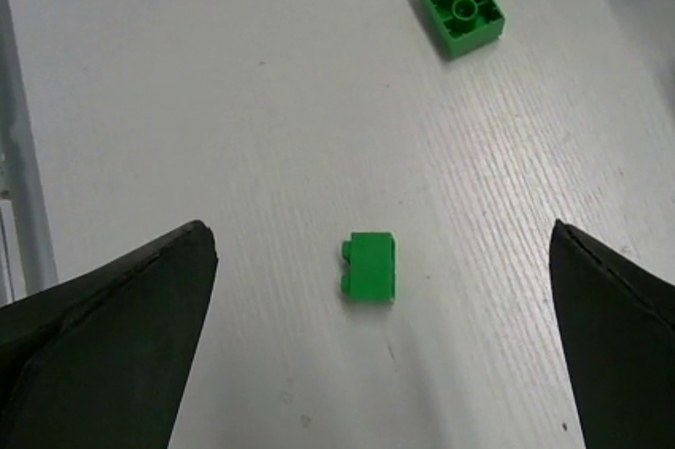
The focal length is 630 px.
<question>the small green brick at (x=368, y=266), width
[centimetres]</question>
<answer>2.4 centimetres.</answer>
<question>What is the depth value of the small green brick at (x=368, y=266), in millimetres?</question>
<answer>290 millimetres.</answer>
